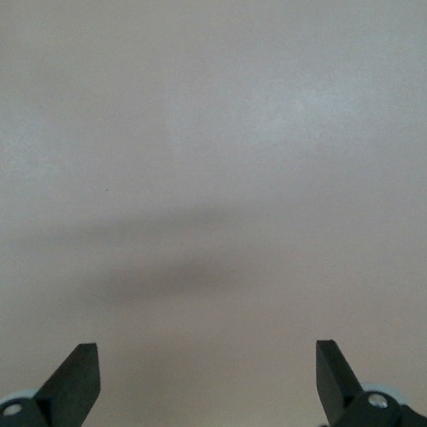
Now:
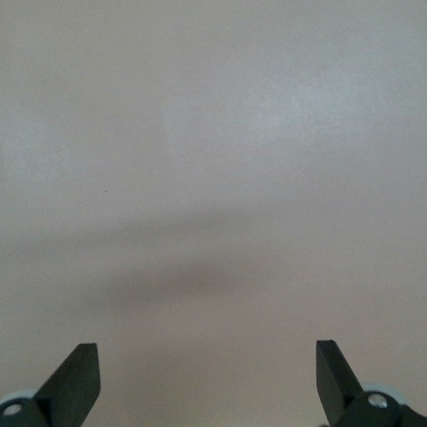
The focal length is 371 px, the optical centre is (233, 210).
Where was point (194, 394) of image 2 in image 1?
[191, 395]
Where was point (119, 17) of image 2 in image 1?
[125, 15]
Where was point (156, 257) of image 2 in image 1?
[156, 257]
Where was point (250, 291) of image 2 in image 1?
[250, 293]
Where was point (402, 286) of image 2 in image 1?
[401, 290]
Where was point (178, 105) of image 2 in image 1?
[181, 105]
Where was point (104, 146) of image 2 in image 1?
[106, 144]
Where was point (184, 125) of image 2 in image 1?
[188, 125]
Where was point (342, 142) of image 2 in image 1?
[345, 146]
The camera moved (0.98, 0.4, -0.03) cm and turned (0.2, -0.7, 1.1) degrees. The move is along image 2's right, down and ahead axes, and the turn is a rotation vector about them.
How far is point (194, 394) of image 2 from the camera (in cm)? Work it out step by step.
Same point in image 1: (191, 395)
Lens distortion: small
Without the rotation = (191, 395) rotated by (-0.2, 0.7, -1.1) degrees = (199, 397)
Parallax in x = 199 - 194 = 5 px, too small to triangulate
Depth ≈ 63.6 cm
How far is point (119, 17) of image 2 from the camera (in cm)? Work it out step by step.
Same point in image 1: (125, 15)
Lens distortion: small
Without the rotation = (125, 15) rotated by (-0.2, 0.7, -1.1) degrees = (126, 19)
Parallax in x = 126 - 119 = 7 px, too small to triangulate
Depth ≈ 54.8 cm
